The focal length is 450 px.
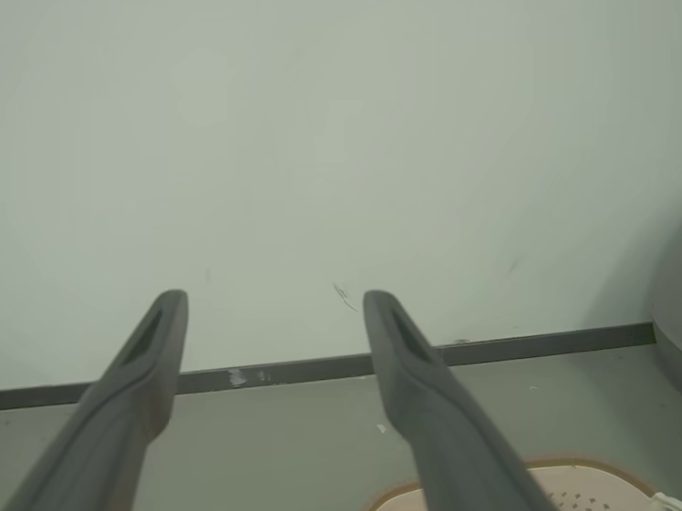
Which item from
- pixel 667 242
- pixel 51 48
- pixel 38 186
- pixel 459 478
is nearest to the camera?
pixel 459 478

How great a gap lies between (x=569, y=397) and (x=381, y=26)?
579 mm

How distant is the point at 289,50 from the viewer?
50.4cm

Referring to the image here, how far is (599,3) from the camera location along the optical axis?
0.513 metres

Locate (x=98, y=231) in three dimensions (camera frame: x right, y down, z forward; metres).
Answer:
(-0.341, -0.033, 0.589)

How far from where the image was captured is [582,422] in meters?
0.660

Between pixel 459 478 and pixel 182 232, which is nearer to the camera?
pixel 459 478

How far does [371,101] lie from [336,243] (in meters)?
0.199

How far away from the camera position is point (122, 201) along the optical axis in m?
0.572

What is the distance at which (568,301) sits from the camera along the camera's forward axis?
0.722m

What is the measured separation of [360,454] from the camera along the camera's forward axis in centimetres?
63.0

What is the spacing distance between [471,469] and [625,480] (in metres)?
0.468

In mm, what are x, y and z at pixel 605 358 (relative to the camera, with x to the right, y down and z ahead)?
(415, 162, 754)

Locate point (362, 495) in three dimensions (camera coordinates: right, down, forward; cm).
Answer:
(2.6, 30.5, 57.9)

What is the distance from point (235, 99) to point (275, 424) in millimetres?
474

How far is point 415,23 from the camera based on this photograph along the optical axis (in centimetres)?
50.5

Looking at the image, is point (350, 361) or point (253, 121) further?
point (350, 361)

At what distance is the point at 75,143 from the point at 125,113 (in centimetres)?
8.1

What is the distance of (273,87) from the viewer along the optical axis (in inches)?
20.57

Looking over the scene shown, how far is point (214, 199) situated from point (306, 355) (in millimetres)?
304

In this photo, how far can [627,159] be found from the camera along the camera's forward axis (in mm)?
612

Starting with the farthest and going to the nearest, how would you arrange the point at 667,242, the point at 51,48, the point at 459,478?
the point at 667,242, the point at 51,48, the point at 459,478

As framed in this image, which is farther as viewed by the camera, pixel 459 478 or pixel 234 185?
pixel 234 185
